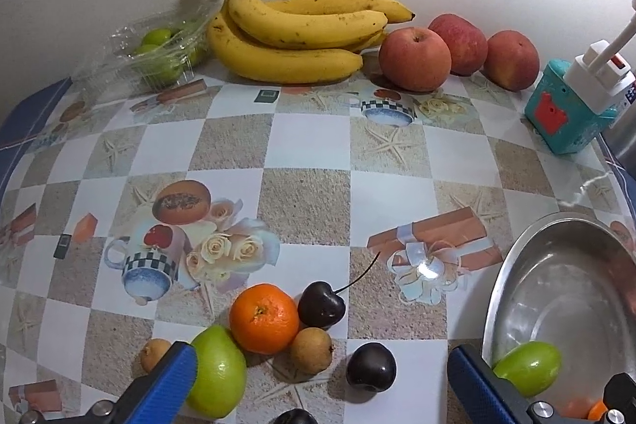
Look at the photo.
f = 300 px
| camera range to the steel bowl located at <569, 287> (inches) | 7.5 |
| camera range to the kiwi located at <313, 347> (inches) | 6.3 |
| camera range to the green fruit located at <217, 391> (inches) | 5.6 |
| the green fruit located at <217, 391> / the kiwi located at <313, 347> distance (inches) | 2.3 |
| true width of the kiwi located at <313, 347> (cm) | 2.4 |
